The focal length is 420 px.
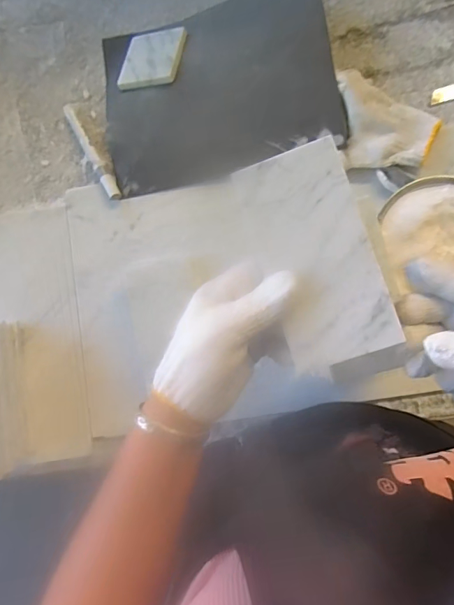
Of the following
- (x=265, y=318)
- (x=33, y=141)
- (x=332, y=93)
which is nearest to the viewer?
(x=265, y=318)

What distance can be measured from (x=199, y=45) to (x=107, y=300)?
322 mm

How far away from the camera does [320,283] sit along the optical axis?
297 millimetres

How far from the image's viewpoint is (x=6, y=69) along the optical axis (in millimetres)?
550

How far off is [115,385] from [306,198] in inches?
12.63

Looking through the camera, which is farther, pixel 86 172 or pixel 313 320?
pixel 86 172

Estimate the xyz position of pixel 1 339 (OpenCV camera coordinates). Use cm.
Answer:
(-24.8, 4.0, 46.4)

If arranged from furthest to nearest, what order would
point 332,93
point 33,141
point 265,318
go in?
point 33,141 > point 332,93 > point 265,318

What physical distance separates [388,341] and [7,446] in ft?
1.305

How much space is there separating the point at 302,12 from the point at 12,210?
1.368 ft

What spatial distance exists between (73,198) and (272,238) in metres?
0.322

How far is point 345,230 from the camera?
292 mm

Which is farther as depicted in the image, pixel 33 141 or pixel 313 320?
pixel 33 141

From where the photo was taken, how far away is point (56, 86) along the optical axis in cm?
54.4

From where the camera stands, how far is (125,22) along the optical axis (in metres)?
0.546

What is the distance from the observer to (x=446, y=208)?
45.2 cm

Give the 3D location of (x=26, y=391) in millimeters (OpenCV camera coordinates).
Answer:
(-235, 105, 494)

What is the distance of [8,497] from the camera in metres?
1.319

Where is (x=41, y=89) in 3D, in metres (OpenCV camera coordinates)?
(-0.240, -0.277, 0.546)

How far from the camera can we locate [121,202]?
510mm

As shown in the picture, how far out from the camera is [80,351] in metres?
0.504

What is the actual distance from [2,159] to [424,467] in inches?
22.67

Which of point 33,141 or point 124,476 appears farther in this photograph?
point 33,141
